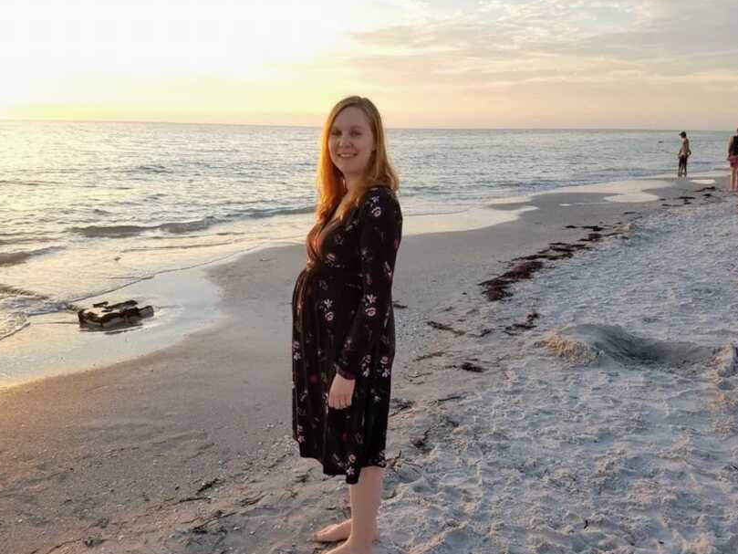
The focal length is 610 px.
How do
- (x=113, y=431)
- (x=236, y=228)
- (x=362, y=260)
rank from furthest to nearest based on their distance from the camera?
(x=236, y=228)
(x=113, y=431)
(x=362, y=260)

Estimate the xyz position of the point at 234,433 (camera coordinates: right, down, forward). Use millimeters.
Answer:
(-921, 1073, 4197)

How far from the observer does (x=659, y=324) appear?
5.72m

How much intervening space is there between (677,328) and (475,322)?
6.35 feet

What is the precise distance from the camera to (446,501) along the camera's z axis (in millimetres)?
3142

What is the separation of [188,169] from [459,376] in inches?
1157

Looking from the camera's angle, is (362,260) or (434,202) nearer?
(362,260)

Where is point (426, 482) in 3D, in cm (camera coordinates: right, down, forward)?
(32, 113, 334)

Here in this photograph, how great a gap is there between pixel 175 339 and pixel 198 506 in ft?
10.5

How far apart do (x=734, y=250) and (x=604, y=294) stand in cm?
345

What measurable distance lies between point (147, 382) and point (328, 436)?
3120 millimetres

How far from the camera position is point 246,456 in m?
3.88

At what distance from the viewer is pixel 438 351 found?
222 inches

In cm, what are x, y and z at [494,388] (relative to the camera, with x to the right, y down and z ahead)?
(96, 85, 460)

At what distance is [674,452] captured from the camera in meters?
3.56

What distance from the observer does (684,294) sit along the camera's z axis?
674 centimetres

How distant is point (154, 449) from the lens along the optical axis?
3991 mm

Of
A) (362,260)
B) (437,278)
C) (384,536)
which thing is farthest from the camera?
(437,278)

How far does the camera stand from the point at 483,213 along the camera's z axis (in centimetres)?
1650

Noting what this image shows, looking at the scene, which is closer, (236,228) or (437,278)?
(437,278)

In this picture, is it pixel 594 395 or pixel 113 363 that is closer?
pixel 594 395

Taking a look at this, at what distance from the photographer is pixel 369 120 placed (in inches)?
93.8

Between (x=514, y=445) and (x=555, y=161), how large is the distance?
42.0 m
